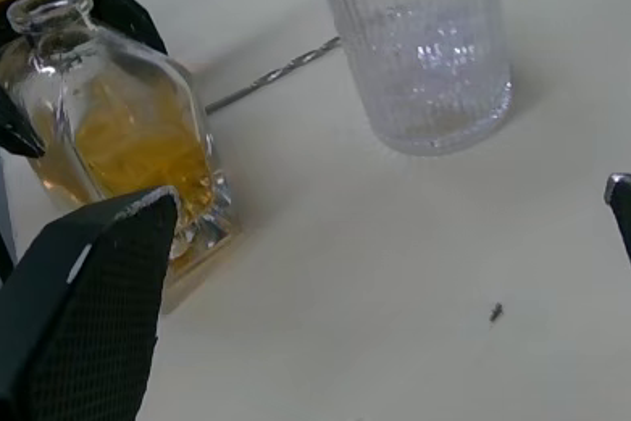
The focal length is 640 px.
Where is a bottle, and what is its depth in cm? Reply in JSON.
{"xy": [117, 115], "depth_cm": 22.7}
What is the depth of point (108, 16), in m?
0.281
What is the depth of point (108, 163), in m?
0.227
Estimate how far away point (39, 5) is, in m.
0.221
